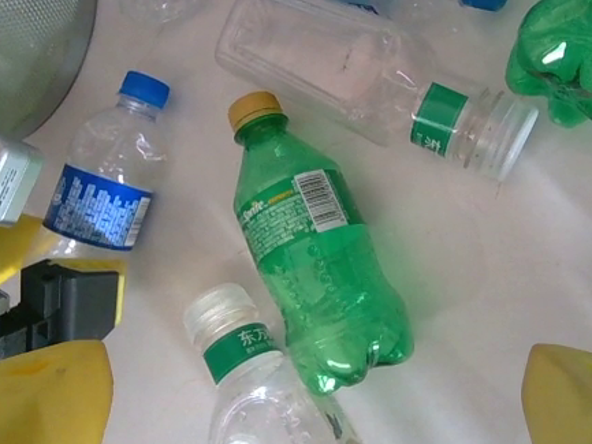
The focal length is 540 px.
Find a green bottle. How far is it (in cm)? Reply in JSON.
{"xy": [313, 261], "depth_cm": 25.2}
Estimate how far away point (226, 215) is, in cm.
34.4
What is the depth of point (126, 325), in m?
0.37
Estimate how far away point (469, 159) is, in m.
0.25
